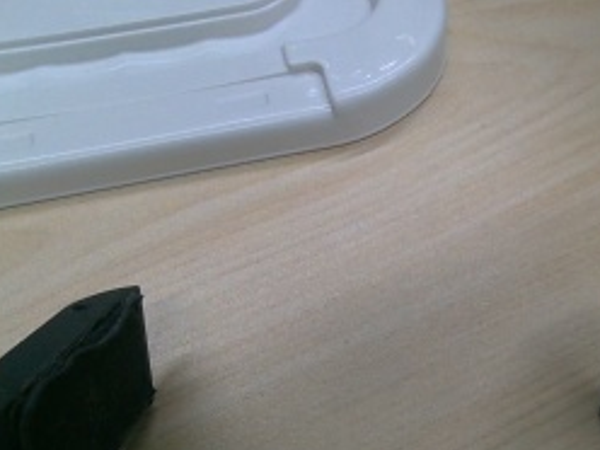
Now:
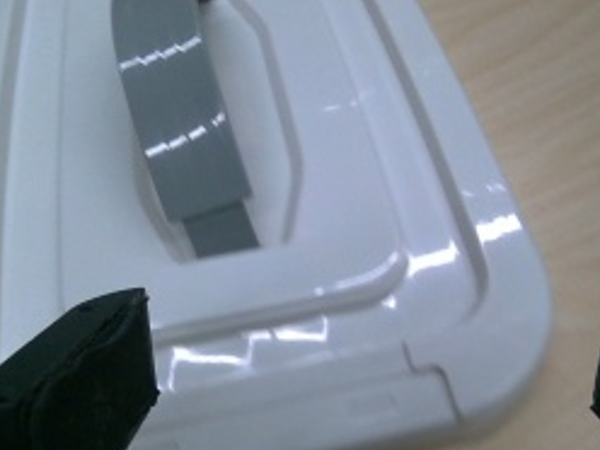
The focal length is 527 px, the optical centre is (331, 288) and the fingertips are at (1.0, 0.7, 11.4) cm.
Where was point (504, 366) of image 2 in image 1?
[386, 61]
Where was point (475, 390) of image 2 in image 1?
[353, 81]
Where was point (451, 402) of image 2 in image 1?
[327, 96]
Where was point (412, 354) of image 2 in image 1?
[290, 55]
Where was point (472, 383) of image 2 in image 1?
[351, 75]
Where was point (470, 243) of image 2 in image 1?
out of view
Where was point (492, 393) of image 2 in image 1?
[371, 84]
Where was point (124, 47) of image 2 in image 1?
out of view
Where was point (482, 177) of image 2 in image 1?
out of view
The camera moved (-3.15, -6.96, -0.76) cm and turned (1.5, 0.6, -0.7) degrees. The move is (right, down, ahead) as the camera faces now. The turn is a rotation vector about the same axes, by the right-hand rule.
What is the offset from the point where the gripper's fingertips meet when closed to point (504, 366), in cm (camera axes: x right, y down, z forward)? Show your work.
In image 1: (386, 61)
Lens distortion: small
Without the rotation = (386, 61) rotated by (-1.5, -0.6, 0.7) degrees = (383, 78)
Shift in y = 78 - 366 = -288 px
Pixels from centre = 78 - 288 = -210 px
Depth = (focal length × move down - pixels from centre × move ahead) / shift = (527 × (-6.96) - (-210) × (-0.76)) / (-288) = (-3667.92 - 159.6) / (-288) = -3827.52 / (-288) = 13.3 cm
Right of the camera = (x - centre x) × depth / focal length = (504 - 331) × 13.3 / 527 = 4.4 cm
Down from the camera = (y - centre y) × depth / focal length = (366 - 288) × 13.3 / 527 = 2.0 cm
From the fingertips = (right, down, depth) - fingertips = (4.4, 2.0, 13.3) - (1.0, 0.7, 11.4) = (3.4, 1.3, 1.9) cm
Would closing now pinch that exact spot? maybe
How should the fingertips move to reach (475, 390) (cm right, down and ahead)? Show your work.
In image 1: (353, 81)
Lens distortion: small
Without the rotation = (353, 81) rotated by (-1.5, -0.6, 0.7) degrees = (350, 97)
Shift in y = 97 - 390 = -293 px
Pixels from centre = 97 - 288 = -191 px
Depth = (focal length × move down - pixels from centre × move ahead) / shift = (527 × (-6.96) - (-191) × (-0.76)) / (-293) = (-3667.92 - 145.16) / (-293) = -3813.08 / (-293) = 13.0 cm
Right of the camera = (x - centre x) × depth / focal length = (475 - 331) × 13.0 / 527 = 3.6 cm
Down from the camera = (y - centre y) × depth / focal length = (390 - 288) × 13.0 / 527 = 2.5 cm
From the fingertips = (right, down, depth) - fingertips = (3.6, 2.5, 13.0) - (1.0, 0.7, 11.4) = (2.6, 1.8, 1.6) cm
Would closing now pinch that exact spot? no
